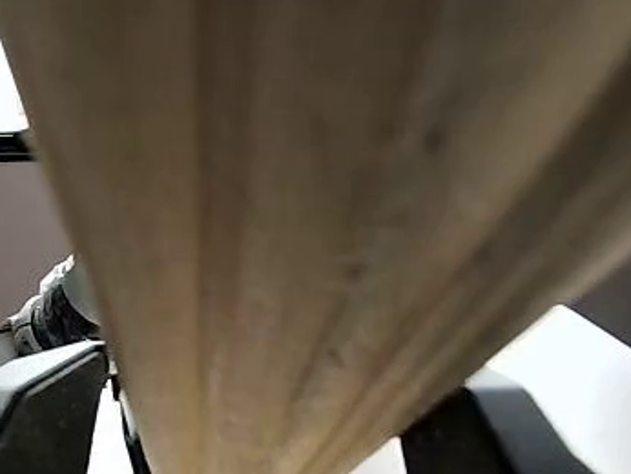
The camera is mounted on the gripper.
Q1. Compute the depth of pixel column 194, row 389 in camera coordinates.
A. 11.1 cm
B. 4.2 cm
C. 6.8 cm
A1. C

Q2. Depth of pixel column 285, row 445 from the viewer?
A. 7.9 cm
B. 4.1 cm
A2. A

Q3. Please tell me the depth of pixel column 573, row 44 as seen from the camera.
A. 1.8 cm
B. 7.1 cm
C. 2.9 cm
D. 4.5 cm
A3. D

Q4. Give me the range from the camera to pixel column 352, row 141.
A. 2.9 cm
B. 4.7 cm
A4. B

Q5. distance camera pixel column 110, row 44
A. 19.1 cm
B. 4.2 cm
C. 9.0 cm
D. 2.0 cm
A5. B

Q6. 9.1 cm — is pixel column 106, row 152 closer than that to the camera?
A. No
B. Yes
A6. B

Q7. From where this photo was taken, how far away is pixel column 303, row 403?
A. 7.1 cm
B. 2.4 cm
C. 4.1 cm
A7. A

